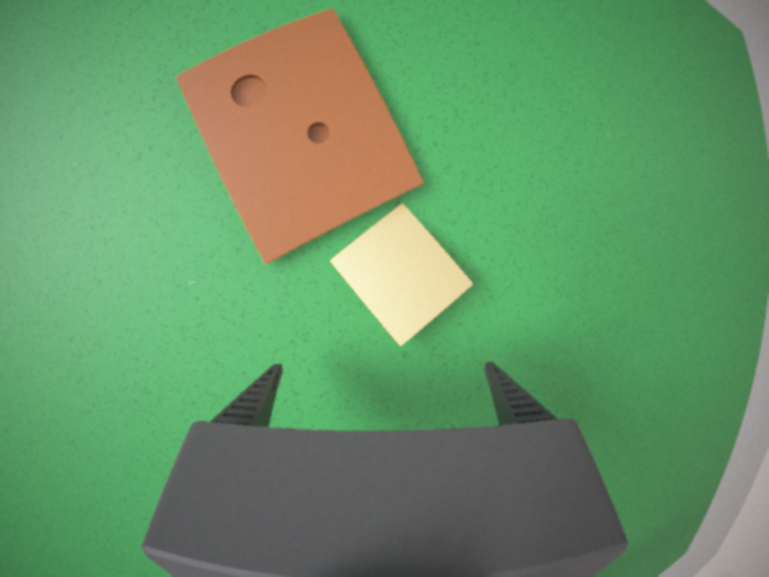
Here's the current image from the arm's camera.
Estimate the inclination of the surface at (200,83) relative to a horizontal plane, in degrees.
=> 0
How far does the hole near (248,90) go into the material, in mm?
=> 5
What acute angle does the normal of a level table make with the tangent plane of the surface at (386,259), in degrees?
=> 68
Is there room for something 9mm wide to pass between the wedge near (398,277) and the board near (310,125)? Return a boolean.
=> False
